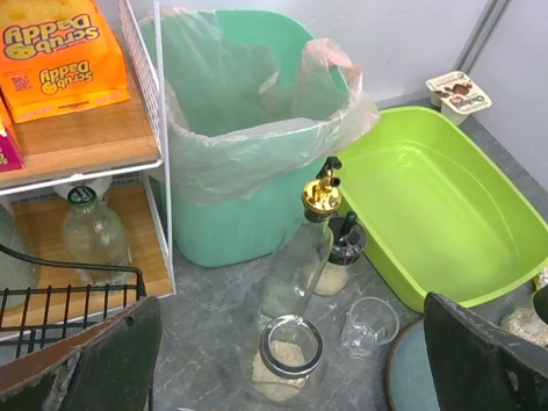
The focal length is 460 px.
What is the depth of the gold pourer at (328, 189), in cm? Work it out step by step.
Physical size ≈ 2.8 cm
Endpoints: (316, 179), (341, 199)
Size in the image = √((341 - 316)² + (199 - 179)²) = 32 px
Distance = focal length · physical size / size in the image = 460 · 2.8 / 32 = 40.2 cm
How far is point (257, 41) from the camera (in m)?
0.57
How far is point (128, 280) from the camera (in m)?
0.57
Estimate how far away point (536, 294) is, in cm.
60.0
